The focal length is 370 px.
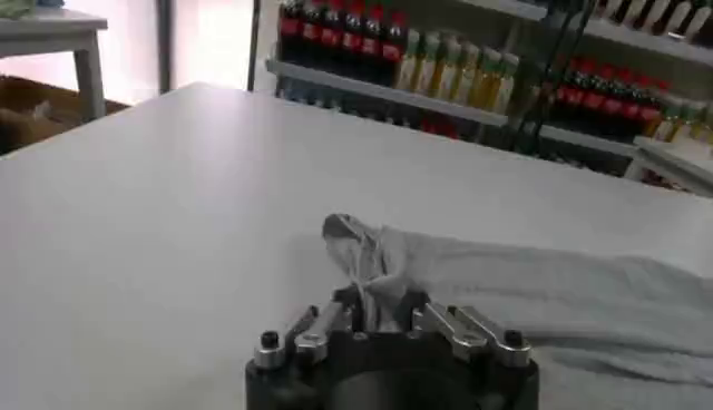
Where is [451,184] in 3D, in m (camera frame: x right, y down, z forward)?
(0.112, -0.030, 0.438)

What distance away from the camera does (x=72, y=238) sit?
0.223 metres

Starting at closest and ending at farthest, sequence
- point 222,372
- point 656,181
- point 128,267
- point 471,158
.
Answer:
point 222,372 → point 128,267 → point 471,158 → point 656,181

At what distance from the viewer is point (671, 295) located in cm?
30.2

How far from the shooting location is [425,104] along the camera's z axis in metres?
1.304

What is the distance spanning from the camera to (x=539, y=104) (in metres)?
1.211

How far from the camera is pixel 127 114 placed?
0.413m

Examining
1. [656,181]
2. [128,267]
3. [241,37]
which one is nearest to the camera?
[128,267]

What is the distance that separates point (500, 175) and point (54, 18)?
963mm

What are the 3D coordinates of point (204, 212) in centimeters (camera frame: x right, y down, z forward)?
(-11.7, 0.2, 27.9)

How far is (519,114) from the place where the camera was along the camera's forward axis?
1.268m

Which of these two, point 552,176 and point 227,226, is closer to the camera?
point 227,226

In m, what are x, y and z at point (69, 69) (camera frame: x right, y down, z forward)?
(-1.531, -0.745, 1.937)

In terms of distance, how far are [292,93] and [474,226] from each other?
4.356ft

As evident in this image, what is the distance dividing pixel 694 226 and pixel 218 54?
1948 mm

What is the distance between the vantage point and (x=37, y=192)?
254 mm

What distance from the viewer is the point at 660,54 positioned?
151.9 centimetres

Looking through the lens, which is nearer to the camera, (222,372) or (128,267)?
(222,372)

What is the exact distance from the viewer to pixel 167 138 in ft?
1.241

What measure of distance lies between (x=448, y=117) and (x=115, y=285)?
1.475 meters

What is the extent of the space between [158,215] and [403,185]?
0.792ft

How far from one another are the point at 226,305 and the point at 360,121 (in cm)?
43.9

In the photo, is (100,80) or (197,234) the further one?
(100,80)
